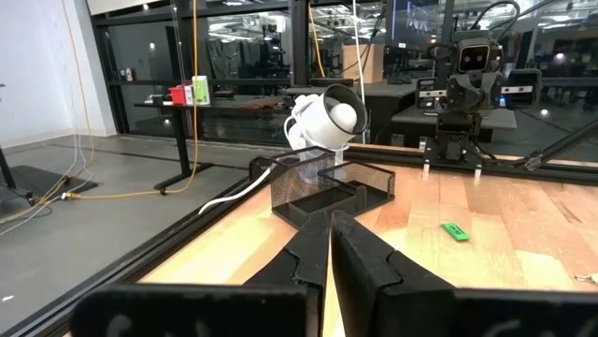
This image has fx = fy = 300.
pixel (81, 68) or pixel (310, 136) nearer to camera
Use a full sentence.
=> The nearer to the camera, of pixel (81, 68) and pixel (310, 136), is pixel (310, 136).
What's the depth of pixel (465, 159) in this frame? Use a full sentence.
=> The scene depth at pixel (465, 159) is 681 mm.
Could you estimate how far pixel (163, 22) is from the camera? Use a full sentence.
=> Looking through the camera, pixel (163, 22) is about 3785 mm away.
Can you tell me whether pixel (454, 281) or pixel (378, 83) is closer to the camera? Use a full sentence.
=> Out of pixel (454, 281) and pixel (378, 83), closest to the camera is pixel (454, 281).
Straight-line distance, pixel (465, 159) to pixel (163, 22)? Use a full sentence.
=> From pixel (465, 159) to pixel (163, 22) it is 4183 mm.
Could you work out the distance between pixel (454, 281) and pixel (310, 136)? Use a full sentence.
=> The distance of pixel (454, 281) from pixel (310, 136) is about 357 mm.
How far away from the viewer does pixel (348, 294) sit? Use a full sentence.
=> The z-distance from the camera to pixel (348, 294) is 79 mm.
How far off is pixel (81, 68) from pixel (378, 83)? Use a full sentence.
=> As the crow flies, pixel (378, 83) to pixel (81, 68) is 4366 mm.
